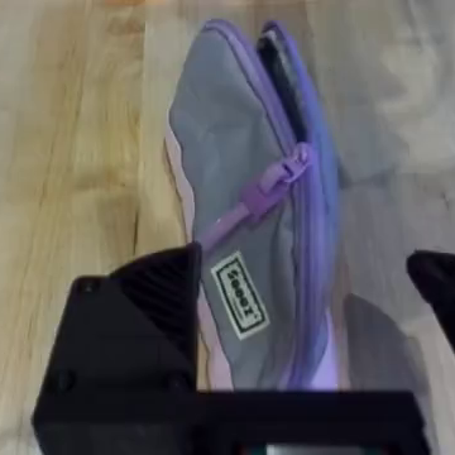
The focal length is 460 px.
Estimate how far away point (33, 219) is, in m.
0.309
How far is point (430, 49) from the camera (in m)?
0.377
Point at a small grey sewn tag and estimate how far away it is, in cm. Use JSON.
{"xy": [244, 303], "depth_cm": 22.7}
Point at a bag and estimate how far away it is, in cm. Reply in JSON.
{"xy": [249, 140], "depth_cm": 23.8}
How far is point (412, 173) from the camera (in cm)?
32.6
